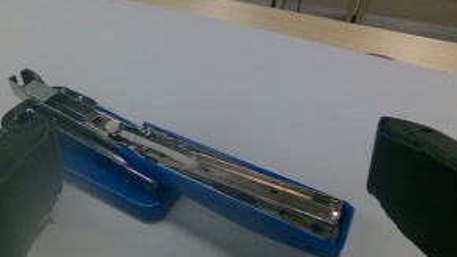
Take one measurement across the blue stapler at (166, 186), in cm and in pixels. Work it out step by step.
Actual size ≈ 4.6 cm
Edges: (152, 221), (186, 139)
Size in the image = √((186 - 152)² + (221 - 139)²) = 89 px
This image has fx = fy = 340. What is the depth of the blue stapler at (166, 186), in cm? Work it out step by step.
Distance = focal length × actual size / size in the image = 340 × 4.6 / 89 = 17.6 cm
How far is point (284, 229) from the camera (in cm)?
14.2
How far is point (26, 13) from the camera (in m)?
0.40
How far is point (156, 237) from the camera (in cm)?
17.4
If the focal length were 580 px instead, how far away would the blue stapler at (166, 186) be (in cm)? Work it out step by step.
Distance = focal length × actual size / size in the image = 580 × 4.6 / 89 = 30.0 cm
